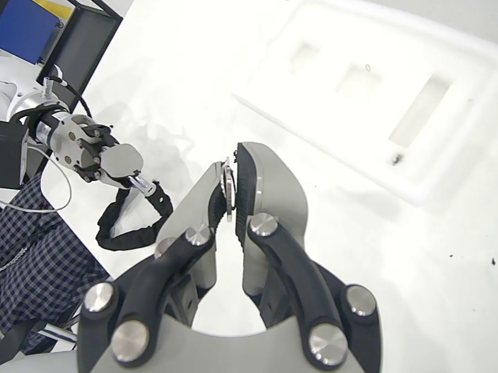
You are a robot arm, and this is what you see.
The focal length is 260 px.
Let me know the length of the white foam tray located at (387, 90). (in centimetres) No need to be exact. It's about 29 cm long.
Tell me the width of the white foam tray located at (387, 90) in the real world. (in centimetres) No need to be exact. Looks like 21 cm.
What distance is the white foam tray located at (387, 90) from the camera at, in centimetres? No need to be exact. About 32 cm.
